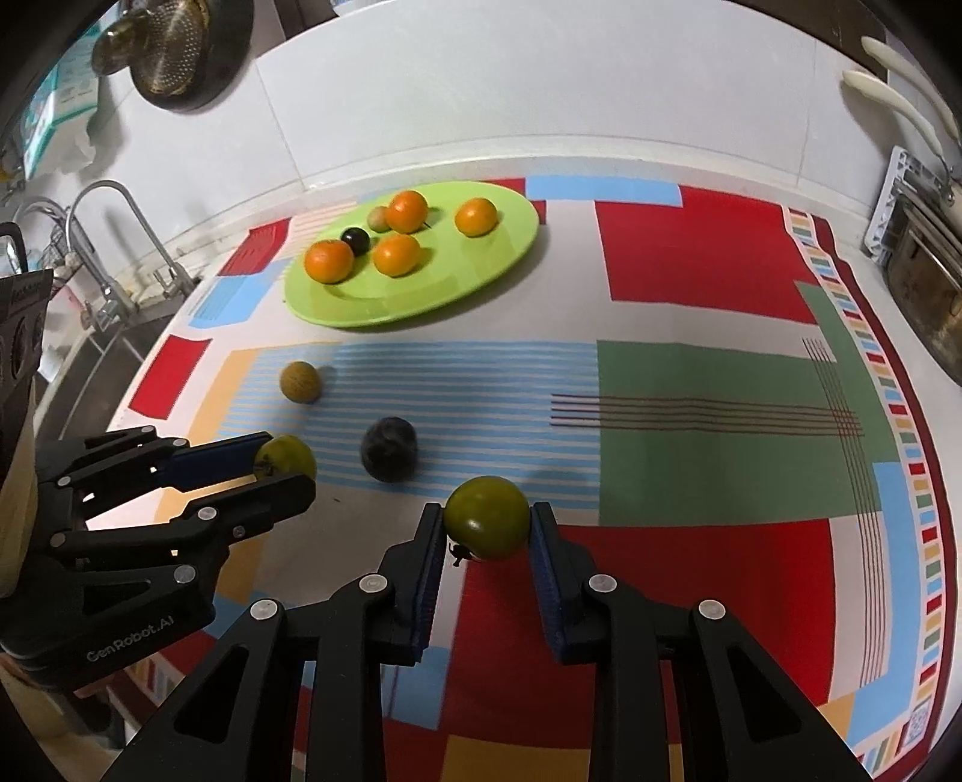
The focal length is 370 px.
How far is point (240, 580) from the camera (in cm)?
15.4
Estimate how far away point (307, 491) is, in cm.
13.0
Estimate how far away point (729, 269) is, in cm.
23.0
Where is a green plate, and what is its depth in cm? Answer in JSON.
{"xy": [459, 264], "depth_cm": 25.8}
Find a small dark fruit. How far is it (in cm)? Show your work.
Pixel: (389, 446)
Edge pixels: (389, 417), (389, 482)
Span in pixels = 482 - 417 = 65 px
Physical span ≈ 3.0 cm
Distance from the camera = focal length * physical span / span in pixels = 370 * 3.0 / 65 = 17.1 cm
